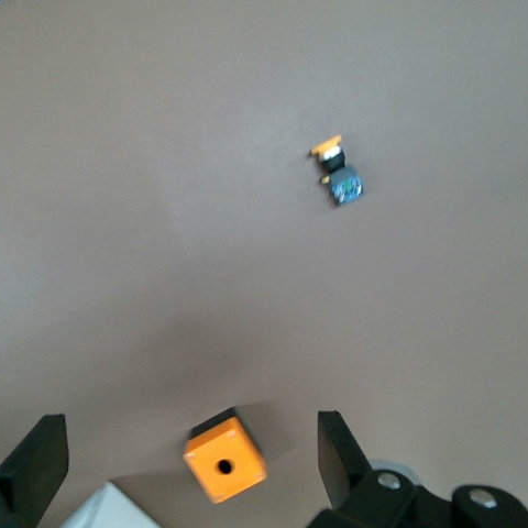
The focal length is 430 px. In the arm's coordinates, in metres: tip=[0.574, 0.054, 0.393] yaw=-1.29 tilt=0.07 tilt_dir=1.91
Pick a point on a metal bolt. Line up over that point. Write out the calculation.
Metal bolt: pixel (480, 495)
Where the gripper would land: (229, 275)
Offset right in the picture ≈ 0.073 m
Offset up in the picture ≈ 0.014 m (as if seen from straight overhead; perspective puts the point's pixel below the landing spot)
Picture right, in the arm's axes = (cos(yaw), sin(yaw)) = (cos(-1.29), sin(-1.29)) = (0.277, -0.961)
Picture up, in the arm's axes = (-sin(yaw), cos(yaw)) = (0.961, 0.277)
Move = offset right × picture right + offset up × picture up = 0.073 × (0.277, -0.961) + 0.014 × (0.961, 0.277) = (0.034, -0.066) m
Target = tip + move = (0.574, 0.054) + (0.034, -0.066) = (0.608, -0.012) m
Length of the move = √(0.034² + (-0.066)²) = 0.074 m
Lined up before moving (within 0.02 m)? 0.074 ≥ 0.02, so no
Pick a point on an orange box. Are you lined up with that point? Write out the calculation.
Orange box: pixel (221, 453)
Where the gripper would land: (229, 275)
Offset right in the picture ≈ -0.011 m
Offset up in the picture ≈ -0.214 m
Picture right, in the arm's axes = (cos(yaw), sin(yaw)) = (cos(-1.29), sin(-1.29)) = (0.277, -0.961)
Picture up, in the arm's axes = (-sin(yaw), cos(yaw)) = (0.961, 0.277)
Move = offset right × picture right + offset up × picture up = -0.011 × (0.277, -0.961) + (-0.214) × (0.961, 0.277) = (-0.209, -0.049) m
Target = tip + move = (0.574, 0.054) + (-0.209, -0.049) = (0.365, 0.005) m
Length of the move = √((-0.209)² + (-0.049)²) = 0.215 m
Lined up (within 0.02 m)? 0.215 ≥ 0.02, so no
